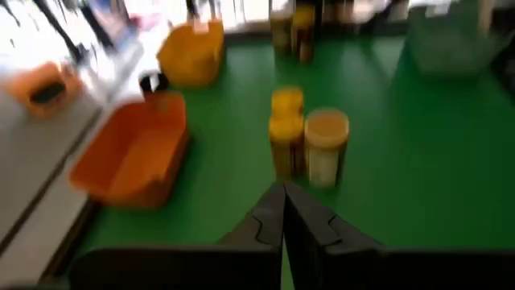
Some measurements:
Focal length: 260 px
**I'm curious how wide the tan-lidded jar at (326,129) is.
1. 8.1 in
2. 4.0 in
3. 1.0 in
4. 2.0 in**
4.

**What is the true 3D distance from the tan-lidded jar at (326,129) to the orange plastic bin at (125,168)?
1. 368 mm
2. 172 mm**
1.

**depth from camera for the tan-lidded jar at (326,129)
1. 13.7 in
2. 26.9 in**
1.

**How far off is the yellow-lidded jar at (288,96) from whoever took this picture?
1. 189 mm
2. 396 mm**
2.

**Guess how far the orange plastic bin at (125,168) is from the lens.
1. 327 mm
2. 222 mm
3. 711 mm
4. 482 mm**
4.

